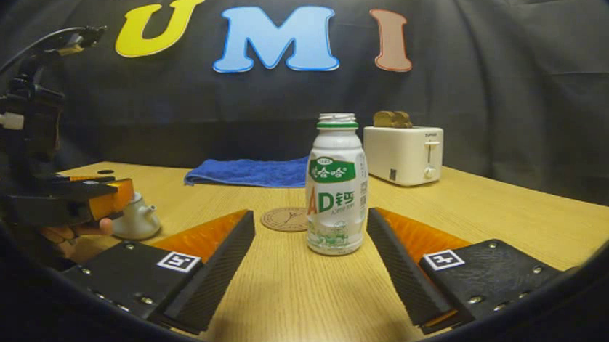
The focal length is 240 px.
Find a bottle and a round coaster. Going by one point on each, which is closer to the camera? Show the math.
Bottle: at (335, 176), depth ≈ 21.7 cm
Round coaster: at (287, 218), depth ≈ 32.7 cm
Depths: 21.7 < 32.7
Closer: bottle
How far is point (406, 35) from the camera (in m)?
0.691
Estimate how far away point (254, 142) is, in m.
0.665
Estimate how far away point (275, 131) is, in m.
0.660
